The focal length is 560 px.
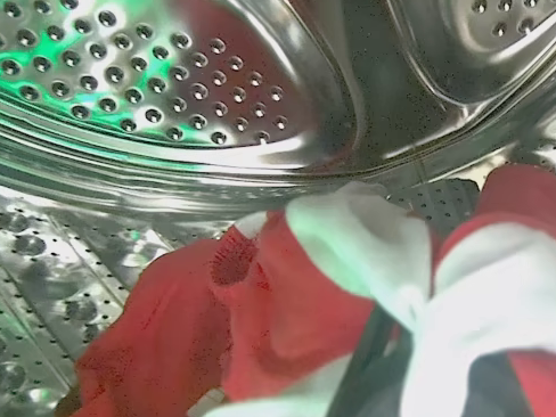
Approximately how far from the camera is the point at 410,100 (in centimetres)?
38.0

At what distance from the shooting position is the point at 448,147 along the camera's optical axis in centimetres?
38.4

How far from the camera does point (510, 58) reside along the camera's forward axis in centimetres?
35.1

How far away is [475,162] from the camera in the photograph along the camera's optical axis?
366 mm

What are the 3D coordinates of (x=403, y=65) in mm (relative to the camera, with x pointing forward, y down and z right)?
(365, -93, 80)

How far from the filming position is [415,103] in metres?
0.379

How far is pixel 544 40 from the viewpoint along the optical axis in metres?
0.340

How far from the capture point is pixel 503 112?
1.202 ft

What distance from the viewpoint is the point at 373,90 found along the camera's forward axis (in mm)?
377

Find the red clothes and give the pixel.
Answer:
(171, 391)

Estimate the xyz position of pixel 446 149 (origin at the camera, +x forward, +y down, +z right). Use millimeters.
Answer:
(384, -42, 115)
